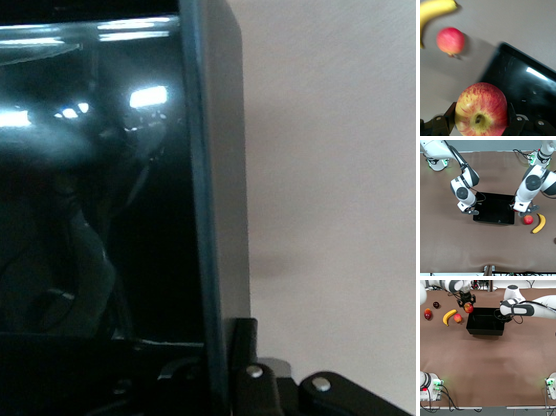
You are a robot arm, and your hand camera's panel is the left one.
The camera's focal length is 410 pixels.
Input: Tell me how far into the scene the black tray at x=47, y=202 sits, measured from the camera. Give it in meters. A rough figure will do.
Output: It's 0.22 meters away.
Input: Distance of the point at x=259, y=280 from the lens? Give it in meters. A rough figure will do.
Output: Estimated at 0.25 meters.
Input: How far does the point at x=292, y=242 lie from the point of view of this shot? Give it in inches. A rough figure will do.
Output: Estimated at 9 inches.
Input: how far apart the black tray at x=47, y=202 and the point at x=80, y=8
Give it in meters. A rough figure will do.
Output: Best guess: 0.10 meters.
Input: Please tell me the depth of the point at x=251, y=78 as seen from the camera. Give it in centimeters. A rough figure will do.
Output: I'd say 21 centimeters.
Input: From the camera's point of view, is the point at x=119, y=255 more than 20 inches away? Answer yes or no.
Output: no
